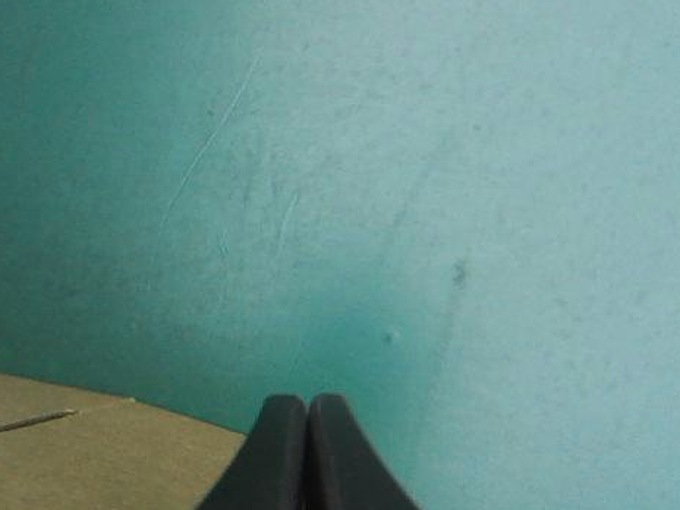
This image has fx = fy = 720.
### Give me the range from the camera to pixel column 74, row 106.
Somewhere near 11.4 in.

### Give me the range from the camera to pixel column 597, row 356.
Somewhere near 11.2 in.

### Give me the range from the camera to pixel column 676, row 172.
Somewhere near 11.3 in.

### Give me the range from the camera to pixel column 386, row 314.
Somewhere near 11.2 in.

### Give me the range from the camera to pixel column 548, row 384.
Somewhere near 11.2 in.

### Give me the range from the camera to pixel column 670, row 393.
Somewhere near 11.2 in.

